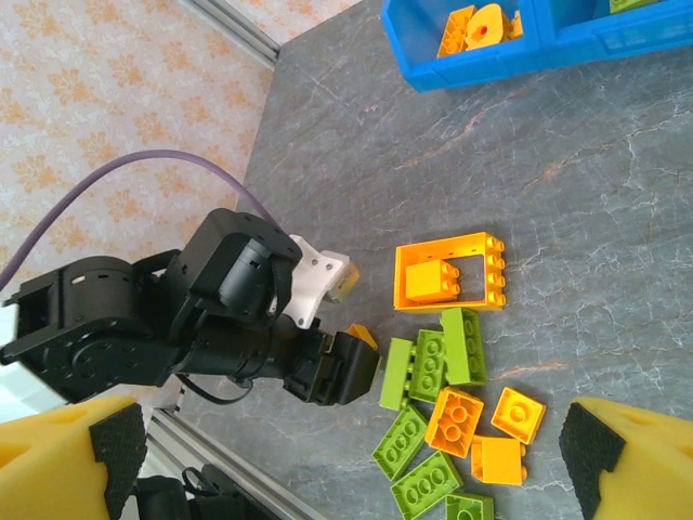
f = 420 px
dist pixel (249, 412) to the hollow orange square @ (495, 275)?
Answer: 385 mm
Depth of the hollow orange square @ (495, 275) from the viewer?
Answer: 358 mm
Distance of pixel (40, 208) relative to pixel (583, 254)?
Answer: 710 mm
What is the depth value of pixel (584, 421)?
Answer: 85 mm
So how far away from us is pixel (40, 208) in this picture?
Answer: 622 mm
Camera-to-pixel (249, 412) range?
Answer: 568 mm
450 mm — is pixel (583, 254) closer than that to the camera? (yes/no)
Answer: yes
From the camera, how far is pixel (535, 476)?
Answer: 316 mm
